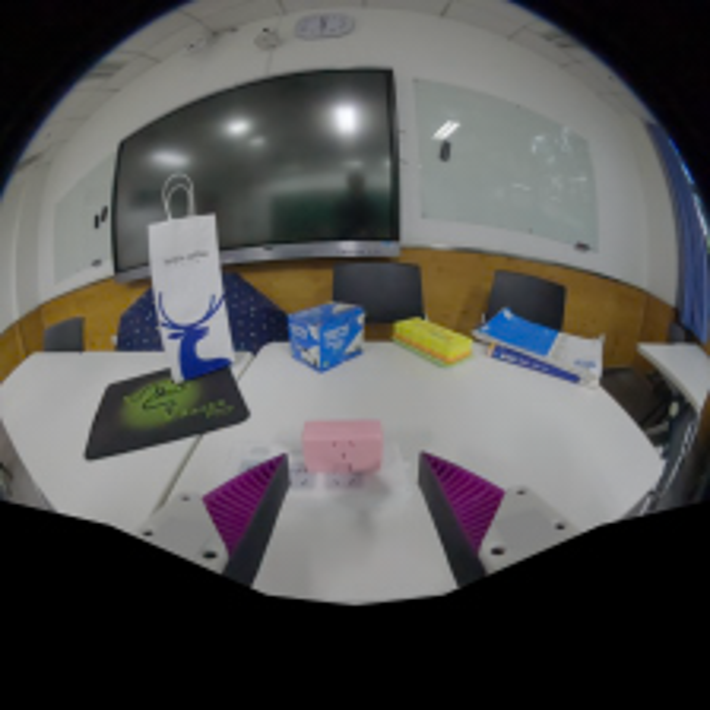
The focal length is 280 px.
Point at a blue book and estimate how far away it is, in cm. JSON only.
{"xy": [508, 328], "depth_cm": 59.1}
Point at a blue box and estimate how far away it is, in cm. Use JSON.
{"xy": [328, 337], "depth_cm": 46.5}
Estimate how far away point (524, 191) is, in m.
1.241
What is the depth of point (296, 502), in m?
0.229
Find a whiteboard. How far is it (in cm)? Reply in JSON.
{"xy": [508, 166], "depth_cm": 117.2}
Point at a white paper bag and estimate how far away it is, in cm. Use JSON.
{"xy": [188, 293], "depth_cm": 40.0}
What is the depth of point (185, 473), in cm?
25.6
